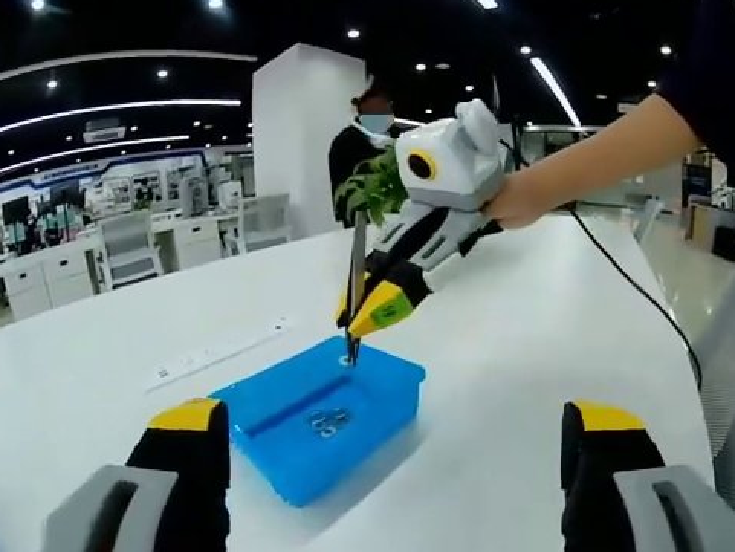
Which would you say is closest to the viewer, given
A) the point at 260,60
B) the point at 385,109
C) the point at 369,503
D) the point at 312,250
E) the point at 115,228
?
the point at 369,503

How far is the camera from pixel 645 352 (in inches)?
12.04

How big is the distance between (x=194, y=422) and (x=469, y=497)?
0.204 m

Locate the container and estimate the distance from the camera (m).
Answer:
(281, 445), 0.255 m

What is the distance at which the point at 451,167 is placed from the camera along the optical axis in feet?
0.711

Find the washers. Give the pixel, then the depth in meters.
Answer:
(329, 422), 0.284 meters

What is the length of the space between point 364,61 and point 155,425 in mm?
4282

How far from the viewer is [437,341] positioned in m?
0.428

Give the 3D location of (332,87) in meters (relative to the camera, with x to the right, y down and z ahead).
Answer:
(-0.422, -2.055, 3.122)

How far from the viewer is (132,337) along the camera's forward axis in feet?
1.501

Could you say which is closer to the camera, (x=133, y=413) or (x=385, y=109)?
(x=133, y=413)

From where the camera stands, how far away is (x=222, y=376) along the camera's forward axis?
0.365m

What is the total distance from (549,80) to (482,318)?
487.9cm

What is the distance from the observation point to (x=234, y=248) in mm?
2612

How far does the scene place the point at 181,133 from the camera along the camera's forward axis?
4.901m

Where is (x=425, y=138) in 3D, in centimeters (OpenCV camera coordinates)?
(4.1, -10.0, 21.9)

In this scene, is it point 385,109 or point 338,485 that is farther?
point 385,109

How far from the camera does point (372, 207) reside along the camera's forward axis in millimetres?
773

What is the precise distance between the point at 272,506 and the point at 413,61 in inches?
181.21
